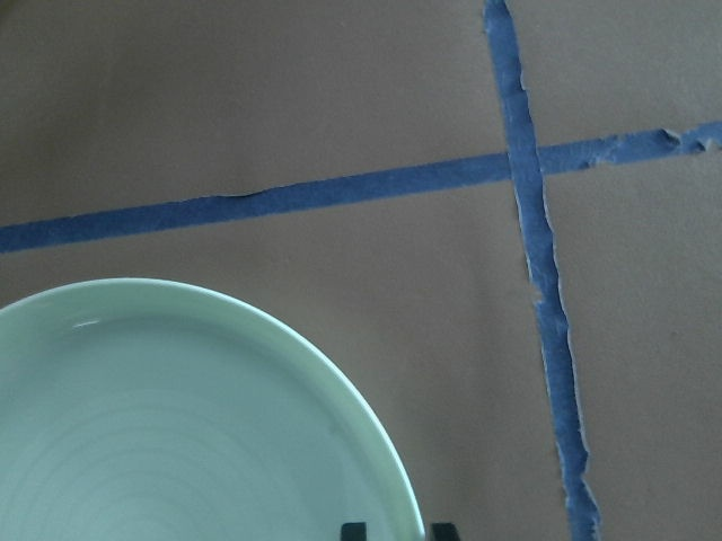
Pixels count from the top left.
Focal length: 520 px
- dist the spot at (564,454) to the spot at (512,42)? Give it in m. Leave out the unit.
= 0.138
- Estimate depth: the spot at (425,287). Give it in m. Leave out the unit.
= 0.173
- Looking at this photo, what's the depth of the spot at (564,454)? Give it in m. Leave out the unit.
= 0.163
- Can you tell how far the spot at (512,42) is from the camera? Give it in m. Leave out the unit.
= 0.180
- Give the depth of the spot at (278,108) relative to the camera. Give it in m. Leave out the unit.
= 0.184
- What depth would a depth sensor at the camera report for the spot at (648,435)? Give it in m. Leave out the unit.
= 0.162
- distance from camera to the spot at (324,399)? Give it in m. Leave out the unit.
= 0.160
- Depth to the spot at (433,244), please. Give it in m. Leave out the unit.
= 0.174
